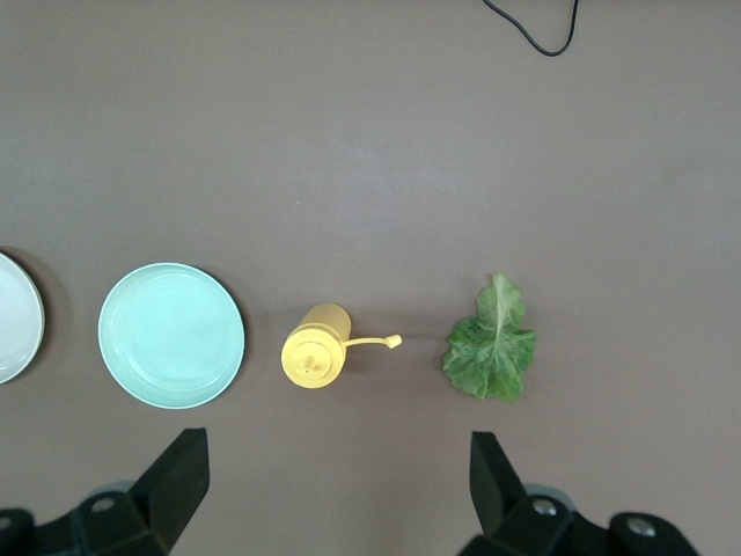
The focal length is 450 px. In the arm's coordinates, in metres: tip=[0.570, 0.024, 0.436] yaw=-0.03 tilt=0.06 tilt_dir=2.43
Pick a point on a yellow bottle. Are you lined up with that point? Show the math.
Yellow bottle: at (313, 358)
Where the gripper would land: (377, 298)
Error right in the picture ≈ -0.059 m
Error up in the picture ≈ -0.038 m
Picture right, in the arm's axes = (cos(yaw), sin(yaw)) = (cos(-0.03), sin(-0.03)) = (1.000, -0.030)
Picture up, in the arm's axes = (-sin(yaw), cos(yaw)) = (0.030, 1.000)
Move = error right × picture right + error up × picture up = -0.059 × (1.000, -0.030) + (-0.038) × (0.030, 1.000) = (-0.060, -0.036) m
New position = tip + move = (0.570, 0.024) + (-0.060, -0.036) = (0.510, -0.012) m
Distance to move = √((-0.060)² + (-0.036)²) = 0.070 m
Lined up (within 0.02 m)? 0.070 ≥ 0.02, so no
